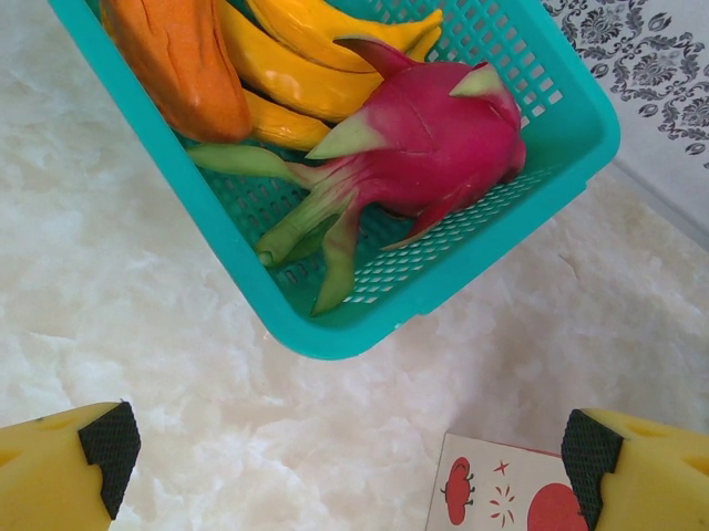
> If the arm carries something sideways from the pink dragon fruit at column 432, row 133 to the orange fruit at column 183, row 61, which direction does it move across the picture, left or right?
left
> Turn this picture through a half turn: is the orange fruit at column 183, row 61 then on the right or left of it?
right
